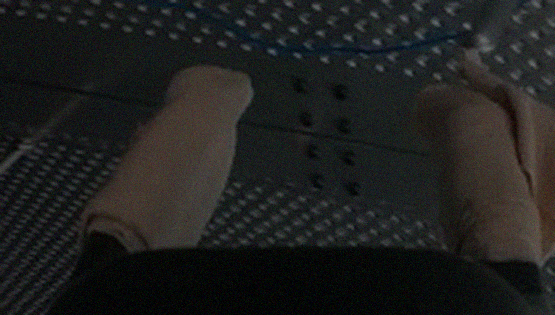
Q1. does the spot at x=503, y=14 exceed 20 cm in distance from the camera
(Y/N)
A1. Y

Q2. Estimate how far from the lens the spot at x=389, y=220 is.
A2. approx. 61.0 cm

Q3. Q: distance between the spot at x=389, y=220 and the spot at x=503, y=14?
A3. approx. 33.1 cm

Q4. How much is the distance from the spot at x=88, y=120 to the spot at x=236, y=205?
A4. approx. 14.3 cm

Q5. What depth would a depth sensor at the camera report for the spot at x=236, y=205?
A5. approx. 68.6 cm

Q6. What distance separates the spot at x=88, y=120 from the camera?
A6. approx. 70.2 cm

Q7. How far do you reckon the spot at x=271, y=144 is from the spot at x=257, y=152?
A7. approx. 1.7 cm

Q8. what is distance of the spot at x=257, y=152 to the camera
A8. approx. 62.9 cm

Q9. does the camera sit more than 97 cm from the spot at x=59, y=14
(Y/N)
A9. N

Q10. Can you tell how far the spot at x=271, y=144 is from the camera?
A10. approx. 61.6 cm

